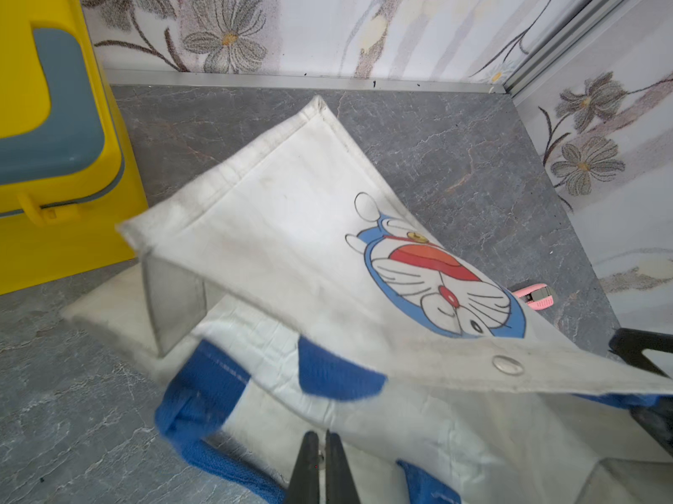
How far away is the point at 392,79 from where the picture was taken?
0.431 meters

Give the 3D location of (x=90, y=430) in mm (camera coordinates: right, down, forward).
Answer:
(-191, 129, 208)

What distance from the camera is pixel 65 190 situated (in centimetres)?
13.8

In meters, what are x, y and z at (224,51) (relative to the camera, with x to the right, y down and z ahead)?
(-0.130, -0.218, 0.315)

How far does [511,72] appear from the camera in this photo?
1.822 feet

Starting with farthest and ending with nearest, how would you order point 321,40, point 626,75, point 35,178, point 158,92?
point 626,75 → point 321,40 → point 158,92 → point 35,178

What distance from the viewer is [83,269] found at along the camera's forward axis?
22.1 cm

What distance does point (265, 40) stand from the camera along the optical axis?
0.332 metres

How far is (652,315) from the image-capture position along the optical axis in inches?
20.35

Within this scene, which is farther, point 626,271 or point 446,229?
point 626,271

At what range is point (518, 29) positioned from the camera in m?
0.479

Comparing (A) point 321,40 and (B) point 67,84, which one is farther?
(A) point 321,40

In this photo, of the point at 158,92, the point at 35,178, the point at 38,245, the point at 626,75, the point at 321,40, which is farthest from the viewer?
the point at 626,75

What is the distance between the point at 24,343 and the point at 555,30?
0.840 meters

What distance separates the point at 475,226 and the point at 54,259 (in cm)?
47.5

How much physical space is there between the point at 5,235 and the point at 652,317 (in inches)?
32.63

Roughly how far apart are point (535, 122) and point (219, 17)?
1.865 ft

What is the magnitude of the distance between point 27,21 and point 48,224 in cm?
9.6

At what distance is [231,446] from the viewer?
237 millimetres

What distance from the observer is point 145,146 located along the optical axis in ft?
0.861

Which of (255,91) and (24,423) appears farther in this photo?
(255,91)

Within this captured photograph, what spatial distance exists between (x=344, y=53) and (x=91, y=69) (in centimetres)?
31.8

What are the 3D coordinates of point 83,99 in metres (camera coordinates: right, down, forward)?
(-0.133, -0.075, 0.138)
